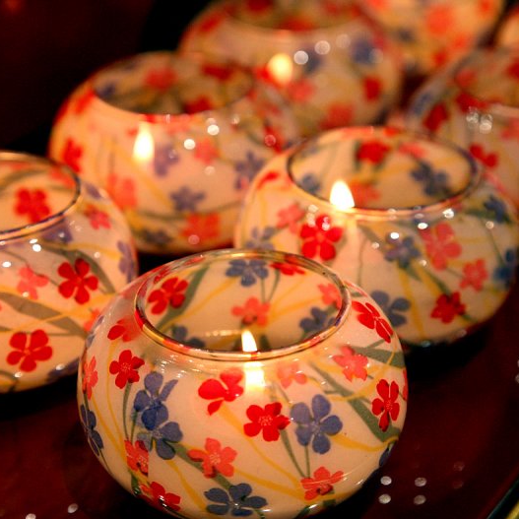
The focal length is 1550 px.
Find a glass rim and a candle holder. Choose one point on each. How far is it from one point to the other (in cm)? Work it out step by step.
Glass rim: at (226, 353), depth ~ 41.1 cm
Candle holder: at (243, 388), depth ~ 40.9 cm
Offset in the image plane ~ 1.0 cm
Depth offset = 41.1 - 40.9 = 0.2 cm
Total distance = sqrt(offset in the image plane**2 + depth offset**2) = sqrt(1.0**2 + 0.2**2) = 1.0 cm
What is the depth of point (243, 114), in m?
0.558
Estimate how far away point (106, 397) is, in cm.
42.5
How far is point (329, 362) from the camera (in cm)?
42.0
